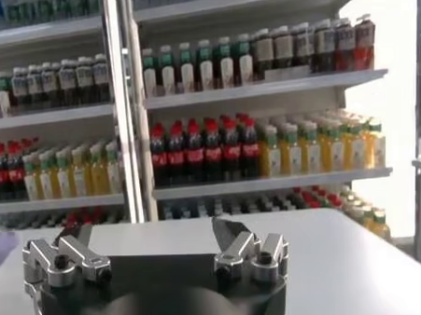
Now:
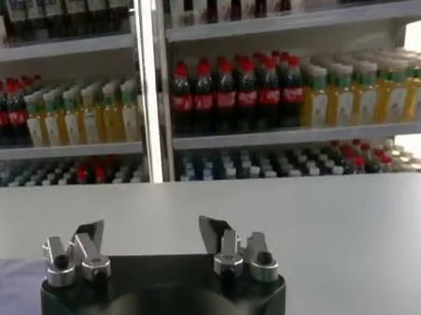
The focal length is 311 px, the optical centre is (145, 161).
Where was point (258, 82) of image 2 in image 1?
[221, 140]
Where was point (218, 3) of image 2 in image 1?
[183, 79]
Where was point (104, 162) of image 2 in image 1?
[92, 214]
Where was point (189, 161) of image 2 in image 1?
[169, 210]
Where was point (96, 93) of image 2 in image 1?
[85, 153]
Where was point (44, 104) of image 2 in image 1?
[39, 163]
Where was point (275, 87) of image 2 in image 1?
[235, 143]
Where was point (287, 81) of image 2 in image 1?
[244, 139]
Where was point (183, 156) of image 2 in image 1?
[164, 206]
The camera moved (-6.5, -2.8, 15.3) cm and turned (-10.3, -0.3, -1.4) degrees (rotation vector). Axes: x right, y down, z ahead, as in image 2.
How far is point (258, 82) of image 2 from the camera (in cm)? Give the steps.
Match in image 1: (221, 140)
Lens distortion: small
Without the rotation = (221, 140) rotated by (10.3, 0.3, 1.4) degrees = (226, 84)
Disparity in x = 226 - 258 = -32 px
Pixels from centre = 226 - 145 = 81 px
Depth = (focal length × move right - pixels from centre × move ahead) / disparity = (311 × (-6.5) - 81 × 15.3) / (-32) = (-2021.5 - 1239.3) / (-32) = -3260.8 / (-32) = 101.9 cm
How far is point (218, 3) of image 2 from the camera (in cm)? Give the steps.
Match in image 1: (183, 79)
Lens distortion: small
Without the rotation = (183, 79) rotated by (10.3, 0.3, 1.4) degrees = (190, 17)
Disparity in x = 190 - 218 = -28 px
Pixels from centre = 190 - 145 = 45 px
Depth = (focal length × move right - pixels from centre × move ahead) / disparity = (311 × (-6.5) - 45 × 15.3) / (-28) = (-2021.5 - 688.5) / (-28) = -2710 / (-28) = 96.8 cm
